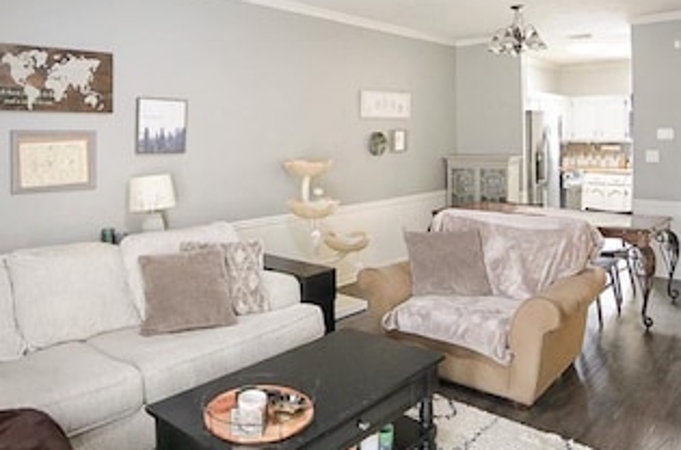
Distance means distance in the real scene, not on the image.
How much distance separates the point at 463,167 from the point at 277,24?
327cm

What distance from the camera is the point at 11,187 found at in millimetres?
3322

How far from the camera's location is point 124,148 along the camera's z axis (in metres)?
3.82

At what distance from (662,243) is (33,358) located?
5211 mm

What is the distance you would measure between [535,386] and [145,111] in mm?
3006

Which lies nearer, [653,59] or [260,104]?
[260,104]

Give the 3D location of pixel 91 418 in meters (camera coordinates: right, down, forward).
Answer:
(-1.08, 0.81, 2.51)

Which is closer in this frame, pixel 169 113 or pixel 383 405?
pixel 383 405

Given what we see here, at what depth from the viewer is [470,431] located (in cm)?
300

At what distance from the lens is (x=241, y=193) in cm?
464

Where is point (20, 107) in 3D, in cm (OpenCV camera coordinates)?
(-195, -72, 328)

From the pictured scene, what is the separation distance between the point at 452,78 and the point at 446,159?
104cm

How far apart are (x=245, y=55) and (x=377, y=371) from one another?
9.79 feet

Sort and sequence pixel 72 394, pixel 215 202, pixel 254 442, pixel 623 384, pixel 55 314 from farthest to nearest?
1. pixel 215 202
2. pixel 623 384
3. pixel 55 314
4. pixel 72 394
5. pixel 254 442

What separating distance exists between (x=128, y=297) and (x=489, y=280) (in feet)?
7.33

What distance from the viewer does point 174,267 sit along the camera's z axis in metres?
3.24

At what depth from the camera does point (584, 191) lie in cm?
906

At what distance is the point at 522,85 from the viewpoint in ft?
22.4

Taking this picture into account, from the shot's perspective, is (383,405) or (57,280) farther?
(57,280)

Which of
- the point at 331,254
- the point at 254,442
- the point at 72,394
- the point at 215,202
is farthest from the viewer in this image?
the point at 331,254

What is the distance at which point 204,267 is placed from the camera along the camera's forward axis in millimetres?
3327

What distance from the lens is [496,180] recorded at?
6891 mm

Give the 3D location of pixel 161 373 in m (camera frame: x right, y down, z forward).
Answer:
(-0.86, 0.68, 2.75)
